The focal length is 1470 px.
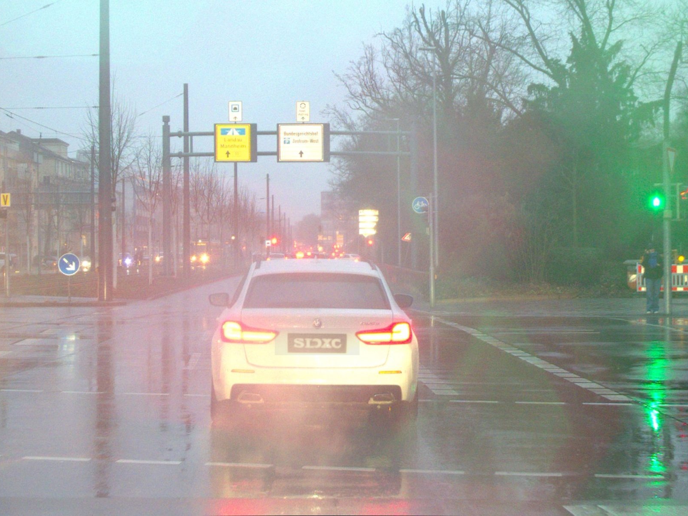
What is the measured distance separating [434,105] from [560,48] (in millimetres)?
7037

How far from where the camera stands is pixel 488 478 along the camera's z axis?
11.9m

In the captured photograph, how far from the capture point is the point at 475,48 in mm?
62583

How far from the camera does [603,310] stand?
50.5m

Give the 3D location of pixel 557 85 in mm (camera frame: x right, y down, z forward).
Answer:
(8837, -7102, 61156)

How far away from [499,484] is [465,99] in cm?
5348

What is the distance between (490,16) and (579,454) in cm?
5595

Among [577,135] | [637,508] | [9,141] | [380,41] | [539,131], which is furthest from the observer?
[380,41]

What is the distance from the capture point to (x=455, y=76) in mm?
64858

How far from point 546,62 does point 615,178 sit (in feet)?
30.2

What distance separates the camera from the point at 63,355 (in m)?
40.6

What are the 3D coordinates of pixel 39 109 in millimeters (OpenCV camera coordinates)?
(-9253, -4484, 44588)

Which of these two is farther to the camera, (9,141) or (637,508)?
(9,141)

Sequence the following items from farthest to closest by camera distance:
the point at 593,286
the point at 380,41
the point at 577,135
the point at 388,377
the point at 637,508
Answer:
the point at 380,41 → the point at 577,135 → the point at 593,286 → the point at 388,377 → the point at 637,508

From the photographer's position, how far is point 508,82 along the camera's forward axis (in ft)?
223

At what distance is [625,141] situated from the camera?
58.8 meters

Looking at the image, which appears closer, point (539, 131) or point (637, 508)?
point (637, 508)

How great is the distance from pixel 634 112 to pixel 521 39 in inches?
279

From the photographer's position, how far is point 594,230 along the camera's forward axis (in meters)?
57.8

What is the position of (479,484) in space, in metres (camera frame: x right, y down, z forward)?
(1.10, 1.82, 11.93)

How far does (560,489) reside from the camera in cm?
989

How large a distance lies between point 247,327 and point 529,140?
44219 millimetres

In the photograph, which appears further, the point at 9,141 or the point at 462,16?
the point at 462,16
